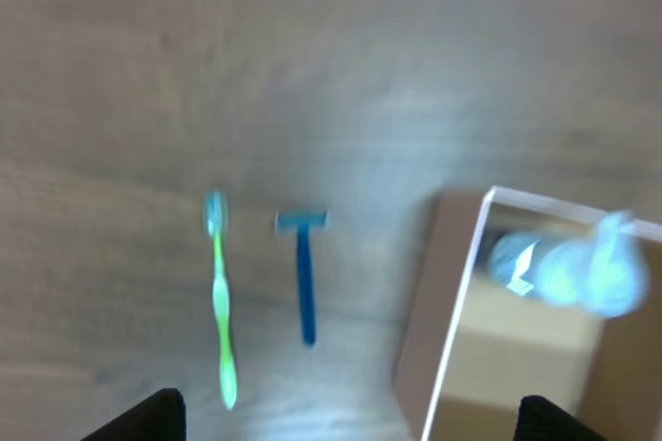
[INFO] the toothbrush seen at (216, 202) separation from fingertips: 31.2 cm
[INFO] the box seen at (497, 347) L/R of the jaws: Right
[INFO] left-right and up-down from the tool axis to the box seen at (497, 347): 13.2 cm right / 19.0 cm down
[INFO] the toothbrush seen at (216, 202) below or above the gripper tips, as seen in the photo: Above
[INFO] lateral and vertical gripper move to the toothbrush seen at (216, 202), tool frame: 11.5 cm left / 5.6 cm down
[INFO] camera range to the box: 41.7 cm
